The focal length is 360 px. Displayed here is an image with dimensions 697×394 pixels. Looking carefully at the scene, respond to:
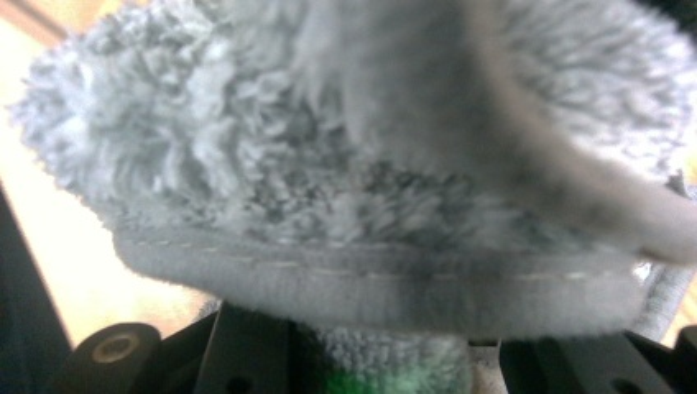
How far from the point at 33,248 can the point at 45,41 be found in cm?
7.8

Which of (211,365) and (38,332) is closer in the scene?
(211,365)

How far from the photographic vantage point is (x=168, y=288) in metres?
0.114

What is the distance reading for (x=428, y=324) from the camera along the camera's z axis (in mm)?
59

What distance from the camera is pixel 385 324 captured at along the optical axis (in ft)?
0.196

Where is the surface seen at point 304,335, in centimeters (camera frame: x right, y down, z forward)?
(-0.8, 2.6, 6.6)

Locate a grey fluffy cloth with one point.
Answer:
[354,164]

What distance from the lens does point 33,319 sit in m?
0.117

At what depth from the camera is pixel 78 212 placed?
124 millimetres

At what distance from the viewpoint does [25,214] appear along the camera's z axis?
0.408ft

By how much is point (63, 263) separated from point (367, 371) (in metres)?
0.116

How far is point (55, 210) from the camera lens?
124mm

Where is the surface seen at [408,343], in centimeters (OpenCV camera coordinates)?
(1.1, 2.6, 6.4)

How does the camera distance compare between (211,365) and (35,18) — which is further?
(35,18)

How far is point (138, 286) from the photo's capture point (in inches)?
4.64

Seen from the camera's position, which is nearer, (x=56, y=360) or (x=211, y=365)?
(x=211, y=365)

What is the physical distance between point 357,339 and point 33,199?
0.429 feet
